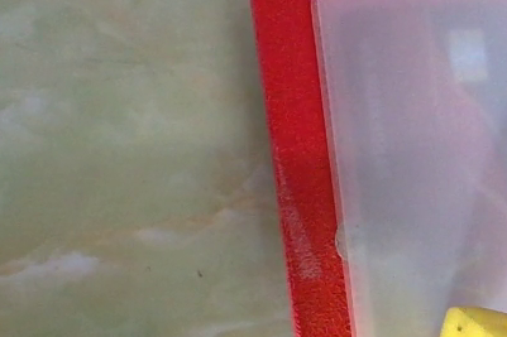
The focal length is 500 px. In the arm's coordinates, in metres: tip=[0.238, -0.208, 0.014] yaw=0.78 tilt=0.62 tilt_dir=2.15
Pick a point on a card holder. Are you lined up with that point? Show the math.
Card holder: pixel (462, 121)
Spot straight below the gripper: (207, 296)
Error right in the image ~ 0.049 m
Error up in the image ~ 0.036 m
Image right, in the arm's axes = (cos(yaw), sin(yaw)) = (cos(0.78), sin(0.78)) = (0.711, 0.703)
Image up, in the arm's axes = (-sin(yaw), cos(yaw)) = (-0.703, 0.711)
Move = error right * image right + error up * image up = 0.049 * (0.711, 0.703) + 0.036 * (-0.703, 0.711) = (0.010, 0.060) m
Goal = tip + move = (0.238, -0.208) + (0.010, 0.060) = (0.248, -0.148) m
Distance to move = sqrt(0.010**2 + 0.060**2) = 0.061 m
Lined up (within 0.02 m)? 0.061 >= 0.02, so no
